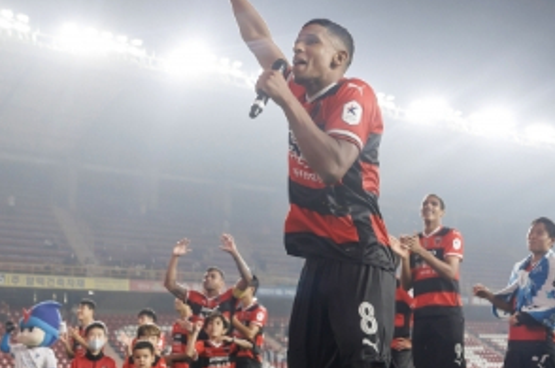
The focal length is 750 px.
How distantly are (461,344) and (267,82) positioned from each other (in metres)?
5.23

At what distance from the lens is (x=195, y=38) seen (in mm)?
33493

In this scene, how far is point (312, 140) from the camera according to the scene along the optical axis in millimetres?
3050

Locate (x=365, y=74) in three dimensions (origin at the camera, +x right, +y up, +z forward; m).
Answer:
(4.39, 5.37, 36.85)

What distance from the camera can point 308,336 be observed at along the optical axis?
10.7 feet

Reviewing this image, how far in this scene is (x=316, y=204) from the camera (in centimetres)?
340

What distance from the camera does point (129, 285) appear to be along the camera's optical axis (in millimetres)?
32782

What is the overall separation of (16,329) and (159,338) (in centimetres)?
578

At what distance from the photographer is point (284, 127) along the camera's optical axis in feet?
118

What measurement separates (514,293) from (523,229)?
47.0m

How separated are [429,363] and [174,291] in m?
3.05

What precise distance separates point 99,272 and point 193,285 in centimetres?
437

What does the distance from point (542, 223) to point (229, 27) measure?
28.5m

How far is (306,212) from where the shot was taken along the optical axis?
344 centimetres

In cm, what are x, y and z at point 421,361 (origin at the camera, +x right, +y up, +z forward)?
(148, -181, 751)

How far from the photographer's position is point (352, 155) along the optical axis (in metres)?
3.19

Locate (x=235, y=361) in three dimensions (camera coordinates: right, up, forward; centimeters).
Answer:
(-47, -208, 885)

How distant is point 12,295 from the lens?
3416 centimetres
